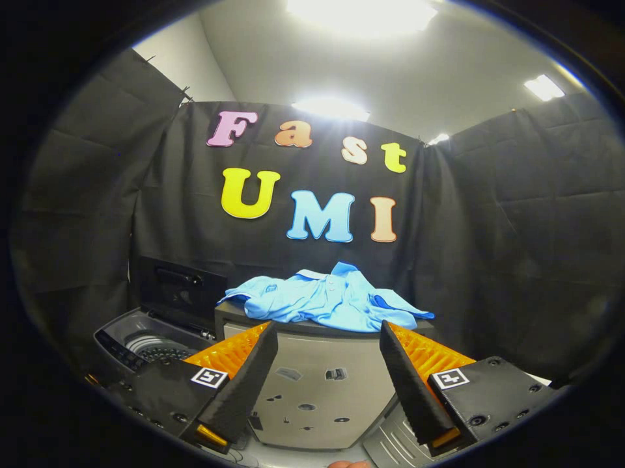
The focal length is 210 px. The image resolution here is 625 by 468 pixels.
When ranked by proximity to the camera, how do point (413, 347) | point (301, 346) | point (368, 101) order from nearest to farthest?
point (413, 347)
point (301, 346)
point (368, 101)

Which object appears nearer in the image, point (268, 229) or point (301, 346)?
point (301, 346)

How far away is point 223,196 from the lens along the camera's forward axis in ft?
3.557

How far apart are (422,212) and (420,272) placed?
0.441m

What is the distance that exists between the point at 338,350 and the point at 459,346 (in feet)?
3.143

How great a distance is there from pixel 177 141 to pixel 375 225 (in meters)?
1.348

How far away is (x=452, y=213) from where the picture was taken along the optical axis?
105.8cm

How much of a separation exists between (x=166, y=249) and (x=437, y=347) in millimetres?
1190

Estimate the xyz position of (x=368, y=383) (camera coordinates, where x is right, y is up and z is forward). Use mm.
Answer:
(103, -348, 320)

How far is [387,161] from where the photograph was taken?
1.253m

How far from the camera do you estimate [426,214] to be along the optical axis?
47.25 inches

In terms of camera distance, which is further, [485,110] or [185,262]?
[485,110]

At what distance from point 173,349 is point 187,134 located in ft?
4.273

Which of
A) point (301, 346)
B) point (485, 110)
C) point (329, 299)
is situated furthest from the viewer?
point (485, 110)

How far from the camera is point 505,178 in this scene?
768 mm

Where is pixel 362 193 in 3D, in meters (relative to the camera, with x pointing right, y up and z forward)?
(0.285, 0.270, 1.181)

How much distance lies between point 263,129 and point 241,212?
0.604m

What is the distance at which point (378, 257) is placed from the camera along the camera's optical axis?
1.140 meters

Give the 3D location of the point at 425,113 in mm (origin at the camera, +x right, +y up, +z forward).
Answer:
(1284, 1691, 1892)

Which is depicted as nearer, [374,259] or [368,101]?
[374,259]

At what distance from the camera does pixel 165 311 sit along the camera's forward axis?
1.827 ft

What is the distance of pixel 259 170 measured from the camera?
113.0cm

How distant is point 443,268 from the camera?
1014 millimetres
